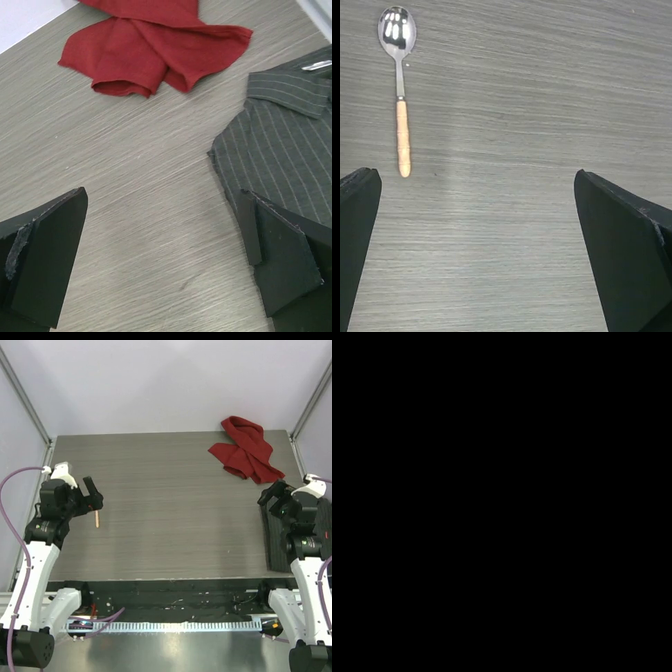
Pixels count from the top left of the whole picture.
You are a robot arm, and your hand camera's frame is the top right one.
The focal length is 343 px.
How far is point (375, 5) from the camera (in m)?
0.350
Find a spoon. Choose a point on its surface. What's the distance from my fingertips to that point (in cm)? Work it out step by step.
Where the fingertips would meet: at (476, 178), depth ≈ 14.9 cm
Spoon: at (400, 91), depth ≈ 34.5 cm
Forward = object depth - fingertip depth = 34.5 - 14.9 = 19.6 cm
Right of the fingertips ≈ -8.1 cm
Down from the fingertips ≈ -6.4 cm
Total distance = √(forward² + right² + down²) = √(19.6² + (-8.1)² + (-6.4)²) = 22.2 cm
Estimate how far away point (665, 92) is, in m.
0.441
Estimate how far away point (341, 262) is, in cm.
10.9
